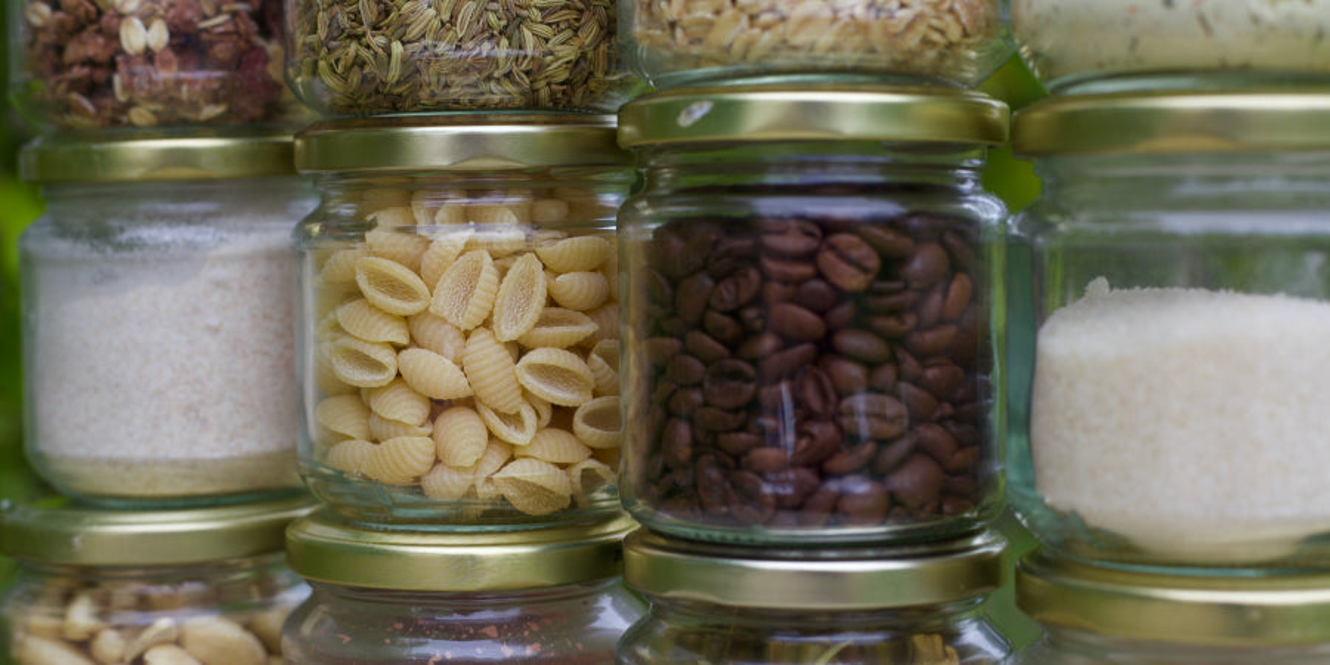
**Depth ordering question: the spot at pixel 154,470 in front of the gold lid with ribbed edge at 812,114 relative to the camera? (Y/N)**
N

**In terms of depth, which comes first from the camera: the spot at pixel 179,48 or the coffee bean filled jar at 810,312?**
The coffee bean filled jar at 810,312, it seems.

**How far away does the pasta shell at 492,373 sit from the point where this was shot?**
Close to 0.45 m.

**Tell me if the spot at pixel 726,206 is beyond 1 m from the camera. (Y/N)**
N

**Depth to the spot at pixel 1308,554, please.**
It's roughly 0.40 m from the lens.

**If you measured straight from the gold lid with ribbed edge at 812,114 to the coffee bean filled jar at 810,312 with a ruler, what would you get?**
Somewhere around 0.04 m.

